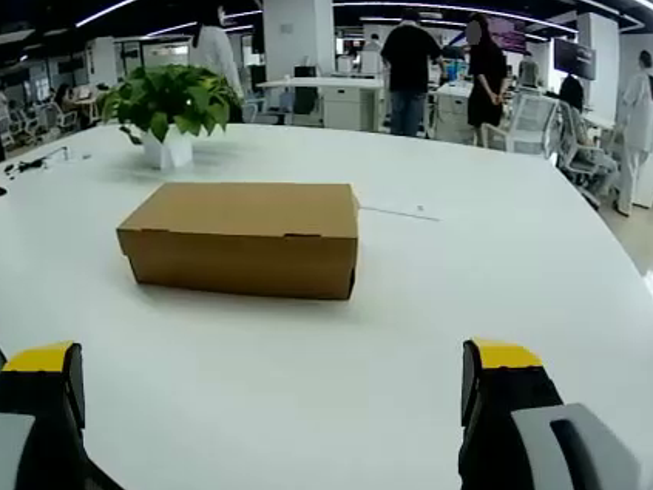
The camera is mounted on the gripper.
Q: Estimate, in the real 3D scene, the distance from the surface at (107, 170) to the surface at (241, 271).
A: Roughly 75.3 cm in a straight line.
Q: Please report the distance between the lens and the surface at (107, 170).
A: 81.1 cm.
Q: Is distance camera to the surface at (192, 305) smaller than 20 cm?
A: No
